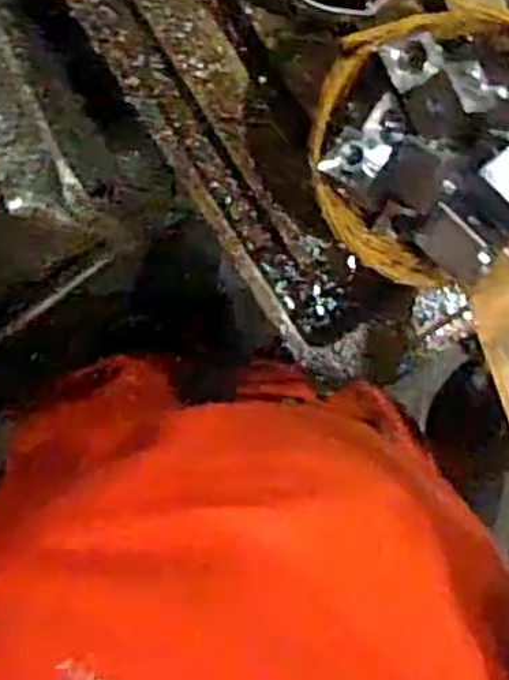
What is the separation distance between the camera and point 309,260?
0.494 metres

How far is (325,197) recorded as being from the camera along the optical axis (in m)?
0.400

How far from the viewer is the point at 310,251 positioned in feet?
1.617

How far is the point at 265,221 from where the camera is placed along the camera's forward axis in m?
0.489

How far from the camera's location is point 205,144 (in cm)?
47.2

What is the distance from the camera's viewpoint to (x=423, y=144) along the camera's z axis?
389mm
